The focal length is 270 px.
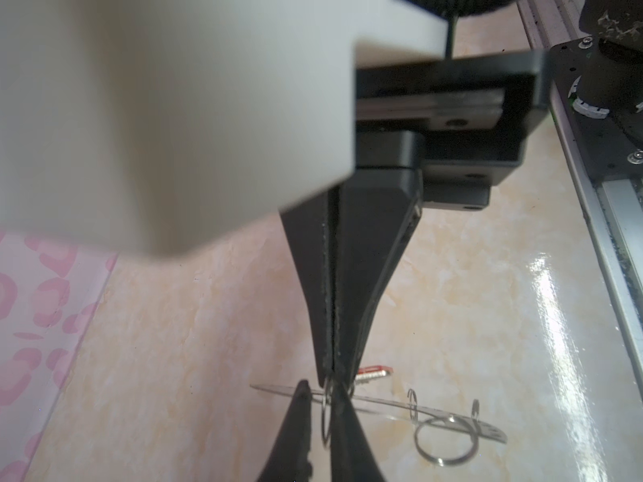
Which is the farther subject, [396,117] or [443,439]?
[443,439]

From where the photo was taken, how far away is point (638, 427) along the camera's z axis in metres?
0.209

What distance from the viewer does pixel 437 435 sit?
0.247 m

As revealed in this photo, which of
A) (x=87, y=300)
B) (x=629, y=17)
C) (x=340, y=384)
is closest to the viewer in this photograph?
(x=340, y=384)

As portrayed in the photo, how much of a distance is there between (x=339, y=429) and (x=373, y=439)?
237 mm

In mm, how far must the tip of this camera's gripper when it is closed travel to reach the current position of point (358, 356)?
20

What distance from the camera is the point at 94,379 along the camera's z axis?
1.350 ft

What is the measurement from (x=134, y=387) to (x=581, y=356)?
1.710 ft

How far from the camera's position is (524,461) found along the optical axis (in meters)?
0.221

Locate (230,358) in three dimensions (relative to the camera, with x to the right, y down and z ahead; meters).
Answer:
(-0.119, 0.142, 0.348)

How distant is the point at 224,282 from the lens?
0.401 meters

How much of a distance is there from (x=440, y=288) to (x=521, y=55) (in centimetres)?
26.3

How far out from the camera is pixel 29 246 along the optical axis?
427 millimetres

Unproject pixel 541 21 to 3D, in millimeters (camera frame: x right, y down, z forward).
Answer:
(320, -298, 396)

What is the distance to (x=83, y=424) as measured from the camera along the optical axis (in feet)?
1.262

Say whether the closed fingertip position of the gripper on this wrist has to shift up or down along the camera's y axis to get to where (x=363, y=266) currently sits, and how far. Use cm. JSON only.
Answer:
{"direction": "up", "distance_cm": 4.4}

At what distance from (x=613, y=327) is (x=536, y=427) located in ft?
0.345

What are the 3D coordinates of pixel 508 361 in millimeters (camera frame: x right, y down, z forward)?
(172, 104, 251)

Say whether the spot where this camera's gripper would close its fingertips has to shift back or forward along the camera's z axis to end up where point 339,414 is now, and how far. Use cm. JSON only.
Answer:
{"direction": "back", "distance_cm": 1.9}

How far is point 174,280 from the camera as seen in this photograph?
1.438 ft

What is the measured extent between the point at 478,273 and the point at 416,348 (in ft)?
0.329

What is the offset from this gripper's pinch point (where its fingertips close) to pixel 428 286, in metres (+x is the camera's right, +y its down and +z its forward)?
(0.120, -0.004, 0.207)

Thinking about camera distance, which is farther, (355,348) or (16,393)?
(16,393)

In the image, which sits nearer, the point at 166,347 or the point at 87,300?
the point at 166,347

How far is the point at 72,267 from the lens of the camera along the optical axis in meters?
0.477

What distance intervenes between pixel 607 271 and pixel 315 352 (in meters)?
0.307

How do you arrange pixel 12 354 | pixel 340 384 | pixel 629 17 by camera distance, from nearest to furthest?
pixel 340 384, pixel 629 17, pixel 12 354
